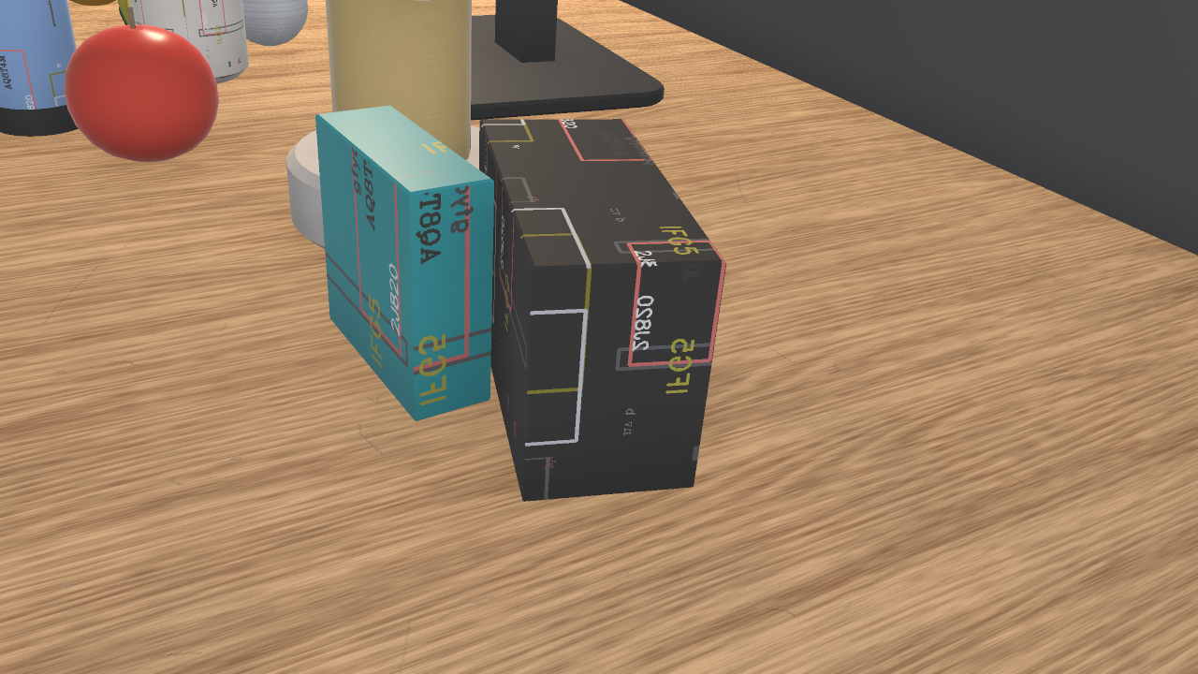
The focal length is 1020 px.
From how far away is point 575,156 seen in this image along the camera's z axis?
351 millimetres

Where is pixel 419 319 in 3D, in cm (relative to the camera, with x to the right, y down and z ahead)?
(-5.8, -0.6, 33.0)

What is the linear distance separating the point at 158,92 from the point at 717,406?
12.59 inches

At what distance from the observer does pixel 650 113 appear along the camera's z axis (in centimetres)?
66.2

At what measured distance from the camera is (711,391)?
379 mm

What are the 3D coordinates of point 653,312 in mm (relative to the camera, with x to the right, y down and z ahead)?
(16, -7, 291)

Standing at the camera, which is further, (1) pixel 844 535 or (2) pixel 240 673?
(1) pixel 844 535

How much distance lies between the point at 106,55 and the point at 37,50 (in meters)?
0.073

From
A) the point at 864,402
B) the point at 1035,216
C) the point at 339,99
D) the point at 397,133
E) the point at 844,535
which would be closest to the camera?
the point at 844,535

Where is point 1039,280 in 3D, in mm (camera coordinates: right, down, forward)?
(209, -27, 484)

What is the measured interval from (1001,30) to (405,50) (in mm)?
366

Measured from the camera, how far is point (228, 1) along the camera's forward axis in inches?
24.93

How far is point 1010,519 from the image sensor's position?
0.327 metres

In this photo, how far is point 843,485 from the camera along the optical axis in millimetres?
336

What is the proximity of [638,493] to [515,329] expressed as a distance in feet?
0.216

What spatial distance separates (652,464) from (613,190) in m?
0.088

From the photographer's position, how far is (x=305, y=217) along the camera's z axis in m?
0.454

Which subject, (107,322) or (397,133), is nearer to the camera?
(397,133)

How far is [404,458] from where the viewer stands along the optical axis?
0.332m

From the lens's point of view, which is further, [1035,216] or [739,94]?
[739,94]

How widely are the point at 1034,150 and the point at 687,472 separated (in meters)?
0.383

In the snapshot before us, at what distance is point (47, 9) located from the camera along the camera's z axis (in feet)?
1.739

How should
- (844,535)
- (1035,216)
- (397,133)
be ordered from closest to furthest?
(844,535)
(397,133)
(1035,216)
